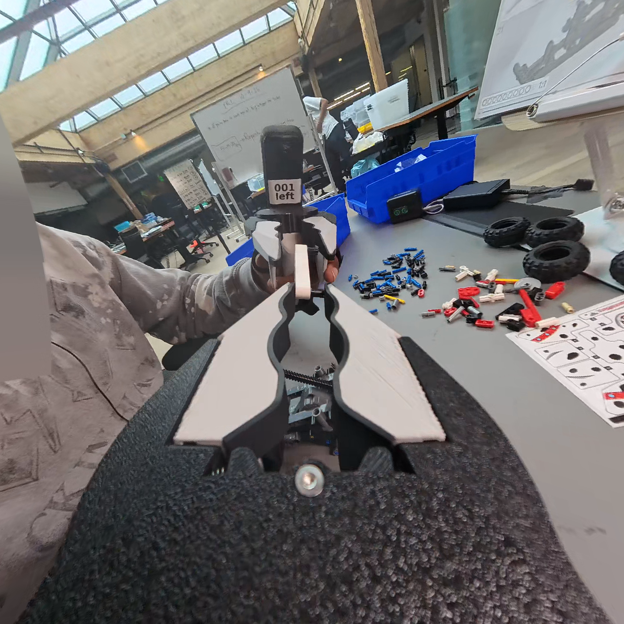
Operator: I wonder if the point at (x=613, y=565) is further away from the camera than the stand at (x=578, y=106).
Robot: No.
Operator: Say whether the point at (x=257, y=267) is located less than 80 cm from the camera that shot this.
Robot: Yes.
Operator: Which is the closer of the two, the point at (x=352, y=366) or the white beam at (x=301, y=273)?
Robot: The point at (x=352, y=366) sits closer.
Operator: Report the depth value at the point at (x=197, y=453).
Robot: I'd estimate 6.0 cm.
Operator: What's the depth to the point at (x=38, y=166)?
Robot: Roughly 492.6 cm from the viewpoint.
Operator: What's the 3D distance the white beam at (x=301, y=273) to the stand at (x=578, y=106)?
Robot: 32.2 cm or so.
